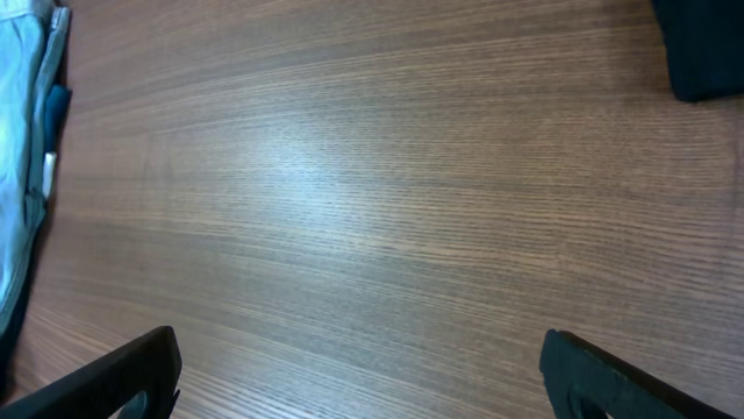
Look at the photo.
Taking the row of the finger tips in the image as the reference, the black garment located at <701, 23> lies above it.
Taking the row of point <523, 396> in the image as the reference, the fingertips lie above it.
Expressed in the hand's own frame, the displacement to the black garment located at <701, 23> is 16.1cm to the right, 7.7cm up and 13.2cm forward.
